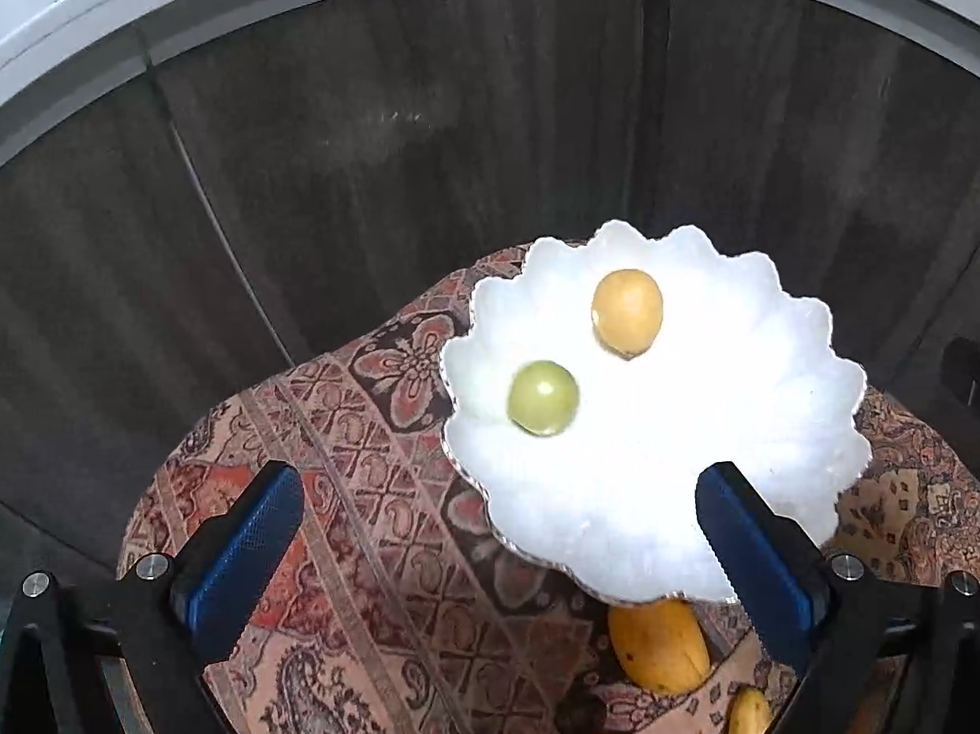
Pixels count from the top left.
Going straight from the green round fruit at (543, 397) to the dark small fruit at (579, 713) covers 19 centimetres.
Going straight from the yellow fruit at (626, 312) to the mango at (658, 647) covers 22 centimetres.
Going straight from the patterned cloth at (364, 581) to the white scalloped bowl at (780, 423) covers 30 centimetres.
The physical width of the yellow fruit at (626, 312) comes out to 5 centimetres.
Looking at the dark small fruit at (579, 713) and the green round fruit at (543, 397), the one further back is the green round fruit.
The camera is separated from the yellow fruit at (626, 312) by 34 centimetres.
